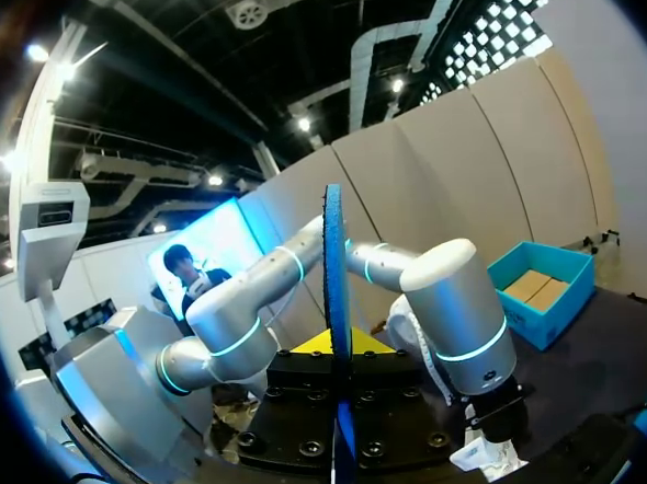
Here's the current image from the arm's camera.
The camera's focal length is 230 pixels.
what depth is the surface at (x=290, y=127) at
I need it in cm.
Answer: Roughly 518 centimetres from the viewpoint.
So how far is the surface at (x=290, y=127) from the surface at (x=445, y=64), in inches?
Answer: About 159 inches, straight-line.
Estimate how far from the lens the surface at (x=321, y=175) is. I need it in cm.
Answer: 192 centimetres, roughly.
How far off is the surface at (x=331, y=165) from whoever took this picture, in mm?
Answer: 1891 millimetres from the camera.
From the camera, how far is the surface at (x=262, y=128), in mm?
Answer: Close to 4986 millimetres.
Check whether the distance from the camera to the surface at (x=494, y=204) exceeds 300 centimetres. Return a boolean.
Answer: false
